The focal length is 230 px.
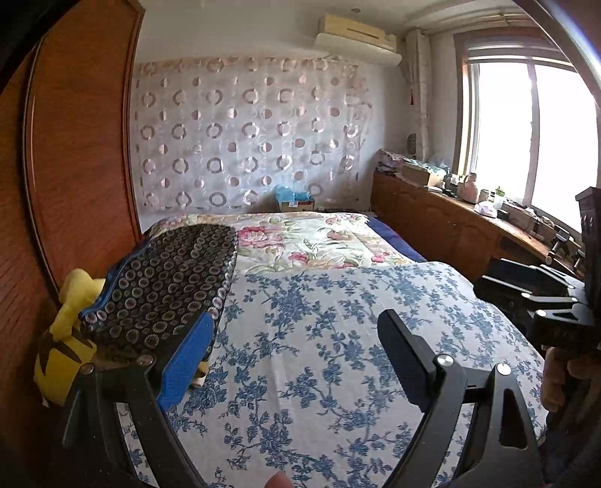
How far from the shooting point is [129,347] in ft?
0.60

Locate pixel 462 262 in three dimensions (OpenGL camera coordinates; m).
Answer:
(1.109, -0.062, -1.241)

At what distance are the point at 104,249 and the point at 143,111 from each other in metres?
1.44

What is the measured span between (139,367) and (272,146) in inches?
79.31

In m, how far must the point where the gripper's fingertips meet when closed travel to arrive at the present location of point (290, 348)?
0.15

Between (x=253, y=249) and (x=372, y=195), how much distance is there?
162.5cm

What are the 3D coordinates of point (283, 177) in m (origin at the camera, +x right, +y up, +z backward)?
(-0.102, 0.662, -1.982)

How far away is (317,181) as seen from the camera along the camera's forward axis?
2.06 meters

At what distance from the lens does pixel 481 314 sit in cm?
31.0

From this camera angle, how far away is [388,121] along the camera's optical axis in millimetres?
1907

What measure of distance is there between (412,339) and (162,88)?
2208 mm

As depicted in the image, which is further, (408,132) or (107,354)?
(408,132)

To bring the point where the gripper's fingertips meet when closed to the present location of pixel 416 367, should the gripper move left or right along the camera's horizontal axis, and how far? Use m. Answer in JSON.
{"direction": "right", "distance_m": 0.045}

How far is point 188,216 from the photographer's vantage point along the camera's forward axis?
1299 millimetres

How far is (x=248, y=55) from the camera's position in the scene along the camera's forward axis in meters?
1.39

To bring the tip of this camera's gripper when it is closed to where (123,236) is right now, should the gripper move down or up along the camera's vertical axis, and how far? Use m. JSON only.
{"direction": "up", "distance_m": 0.113}

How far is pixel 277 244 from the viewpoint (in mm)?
1094

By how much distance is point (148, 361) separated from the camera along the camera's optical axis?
0.220 feet

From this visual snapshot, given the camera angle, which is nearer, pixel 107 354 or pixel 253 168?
pixel 107 354

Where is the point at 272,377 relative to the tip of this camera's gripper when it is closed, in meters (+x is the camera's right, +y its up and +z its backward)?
(-0.024, -0.099, -0.094)

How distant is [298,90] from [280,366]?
205.6 cm

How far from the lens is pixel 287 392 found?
209 millimetres

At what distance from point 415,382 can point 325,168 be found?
2.12 meters

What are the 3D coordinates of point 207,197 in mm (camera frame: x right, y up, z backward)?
(-755, 479, -1886)

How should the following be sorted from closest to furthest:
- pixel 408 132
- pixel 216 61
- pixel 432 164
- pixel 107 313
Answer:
pixel 107 313
pixel 216 61
pixel 432 164
pixel 408 132

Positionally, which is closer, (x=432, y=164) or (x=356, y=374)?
(x=356, y=374)

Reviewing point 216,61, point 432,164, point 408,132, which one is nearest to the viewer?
point 216,61
